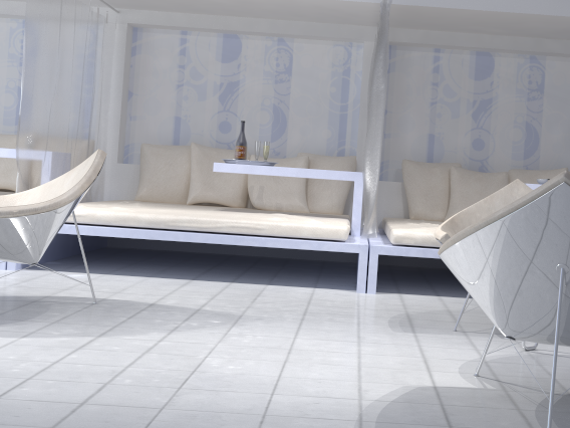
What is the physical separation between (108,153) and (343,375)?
16.1 feet

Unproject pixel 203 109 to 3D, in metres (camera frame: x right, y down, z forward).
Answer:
(-0.70, -0.91, 7.77)

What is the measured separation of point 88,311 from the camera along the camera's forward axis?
4.26 meters

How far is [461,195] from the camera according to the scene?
720 cm

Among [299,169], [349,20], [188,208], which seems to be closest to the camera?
[299,169]

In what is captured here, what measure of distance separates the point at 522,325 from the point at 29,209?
219 cm

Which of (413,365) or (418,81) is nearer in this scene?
(413,365)

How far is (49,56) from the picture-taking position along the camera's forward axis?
6.13m

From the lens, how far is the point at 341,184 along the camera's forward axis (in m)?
7.38

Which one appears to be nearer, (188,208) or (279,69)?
(188,208)

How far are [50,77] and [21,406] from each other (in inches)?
155

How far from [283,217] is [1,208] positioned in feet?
7.42

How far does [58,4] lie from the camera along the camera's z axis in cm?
617

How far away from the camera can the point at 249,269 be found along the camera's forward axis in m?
6.48

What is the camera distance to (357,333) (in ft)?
13.3

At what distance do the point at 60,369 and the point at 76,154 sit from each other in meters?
4.04

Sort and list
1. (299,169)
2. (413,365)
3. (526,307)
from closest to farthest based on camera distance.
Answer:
(526,307)
(413,365)
(299,169)

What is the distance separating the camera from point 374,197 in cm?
554

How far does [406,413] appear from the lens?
2.69m

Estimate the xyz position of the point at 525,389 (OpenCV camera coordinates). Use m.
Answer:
(0.84, 0.61, 3.09)

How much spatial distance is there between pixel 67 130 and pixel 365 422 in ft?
14.7

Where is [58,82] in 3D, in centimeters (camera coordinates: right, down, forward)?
(-156, -91, 631)

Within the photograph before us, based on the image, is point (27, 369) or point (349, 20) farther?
point (349, 20)
